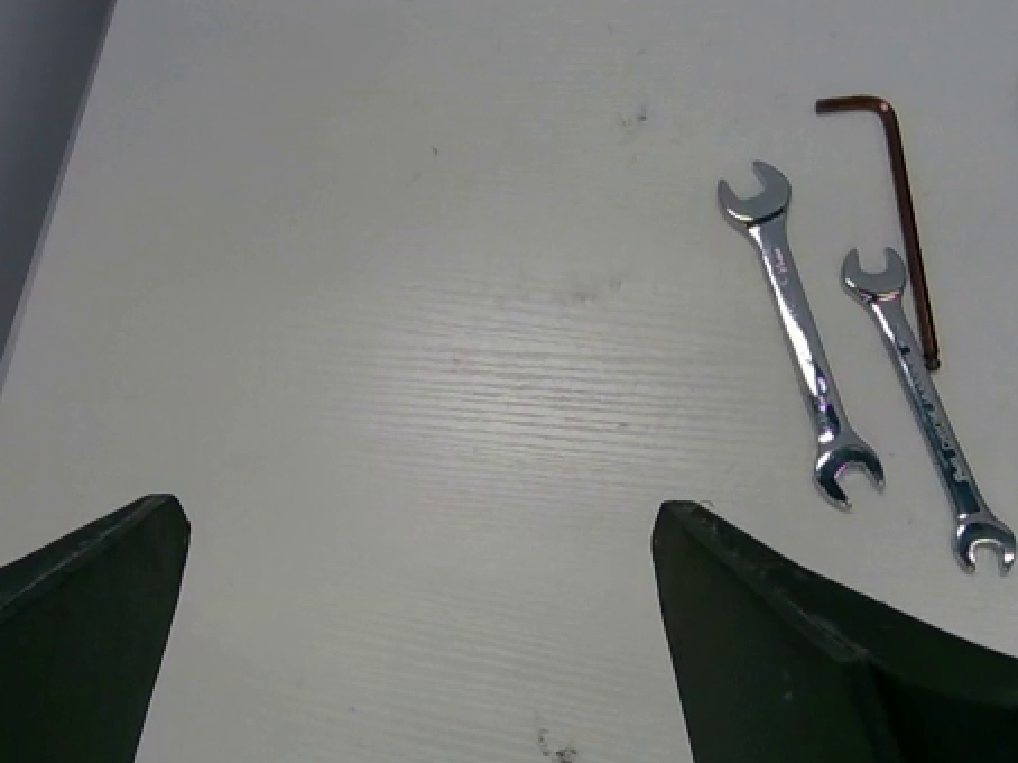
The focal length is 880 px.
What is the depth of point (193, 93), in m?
0.448
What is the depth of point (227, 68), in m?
0.448
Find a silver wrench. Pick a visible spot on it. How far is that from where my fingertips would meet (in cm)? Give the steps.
Where the fingertips would meet: pixel (416, 518), depth: about 14.9 cm
Silver wrench: pixel (873, 290), depth: about 35.1 cm
Forward = object depth - fingertip depth = 35.1 - 14.9 = 20.2 cm
Right of the fingertips: about 17.6 cm
Down from the fingertips: about -6.8 cm
Total distance = sqrt(forward^2 + right^2 + down^2) = sqrt(20.2^2 + 17.6^2 + (-6.8)^2) = 27.6 cm
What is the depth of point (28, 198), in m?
0.458
